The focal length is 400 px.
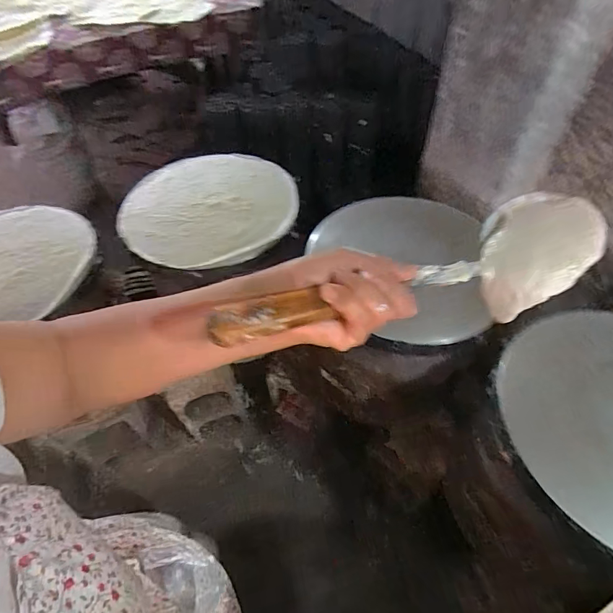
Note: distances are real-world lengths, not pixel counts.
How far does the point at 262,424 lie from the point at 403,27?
4.726ft

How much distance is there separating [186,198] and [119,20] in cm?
147.7

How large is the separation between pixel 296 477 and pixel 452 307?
0.959 m

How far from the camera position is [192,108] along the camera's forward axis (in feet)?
8.329

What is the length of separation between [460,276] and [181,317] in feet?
0.808

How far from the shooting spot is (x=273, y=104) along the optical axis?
123.4cm

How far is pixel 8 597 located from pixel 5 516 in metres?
0.040

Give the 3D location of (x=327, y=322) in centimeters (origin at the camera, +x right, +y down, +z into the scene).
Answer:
(1.6, 1.2, 30.0)

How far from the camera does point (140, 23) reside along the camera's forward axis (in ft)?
5.738

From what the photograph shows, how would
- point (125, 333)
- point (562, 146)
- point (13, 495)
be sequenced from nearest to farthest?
point (13, 495) < point (125, 333) < point (562, 146)

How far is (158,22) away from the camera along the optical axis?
5.806 ft

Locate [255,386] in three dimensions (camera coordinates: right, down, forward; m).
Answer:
(-0.193, 0.301, 1.518)

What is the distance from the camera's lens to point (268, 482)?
1419mm

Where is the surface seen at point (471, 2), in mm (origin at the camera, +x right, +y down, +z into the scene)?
(315, -581, 767)

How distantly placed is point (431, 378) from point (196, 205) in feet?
2.225

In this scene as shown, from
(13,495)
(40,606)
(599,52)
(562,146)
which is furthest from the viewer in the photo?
(562,146)

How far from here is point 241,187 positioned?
91.8 centimetres

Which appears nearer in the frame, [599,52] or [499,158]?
[599,52]

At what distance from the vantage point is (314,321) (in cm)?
29.7

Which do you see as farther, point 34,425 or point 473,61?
point 473,61

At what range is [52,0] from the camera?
77.86 inches

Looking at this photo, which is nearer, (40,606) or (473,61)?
(40,606)

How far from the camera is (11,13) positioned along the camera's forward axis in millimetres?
1810
